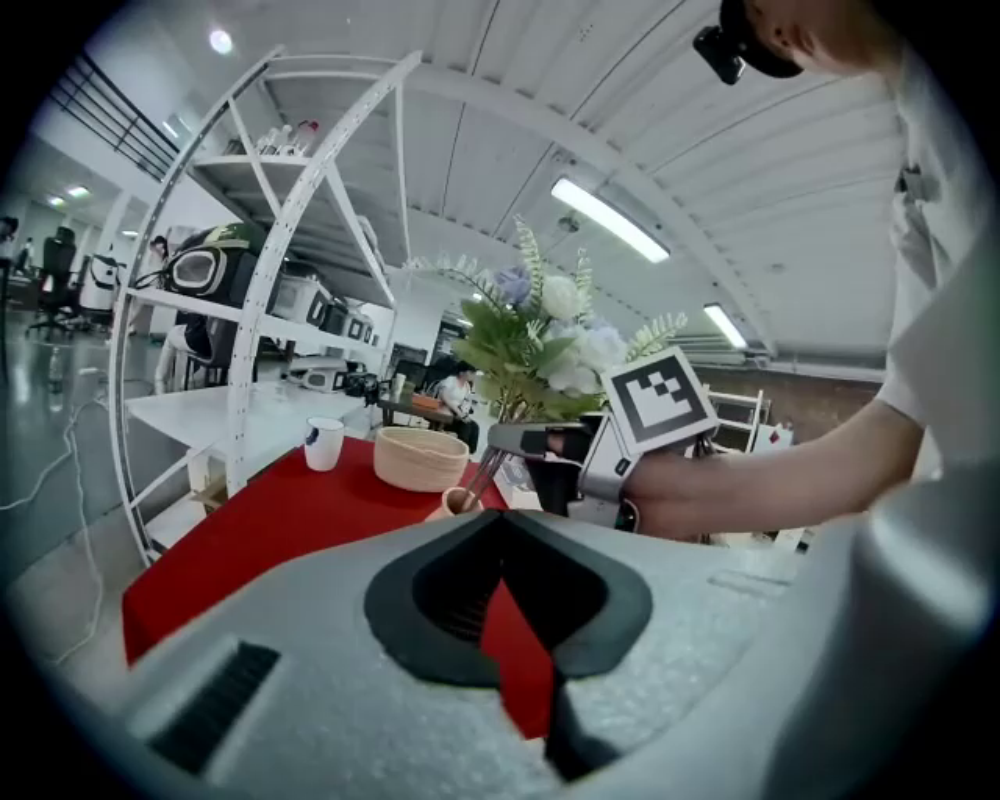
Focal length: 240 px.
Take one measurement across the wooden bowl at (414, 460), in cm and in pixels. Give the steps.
Physical size ≈ 19.8 cm
Edge pixels: (373, 451), (465, 469)
Size in pixels = √((465 - 373)² + (469 - 451)²) = 94 px
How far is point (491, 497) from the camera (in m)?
0.53
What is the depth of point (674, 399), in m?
0.14
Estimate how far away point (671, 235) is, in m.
1.80
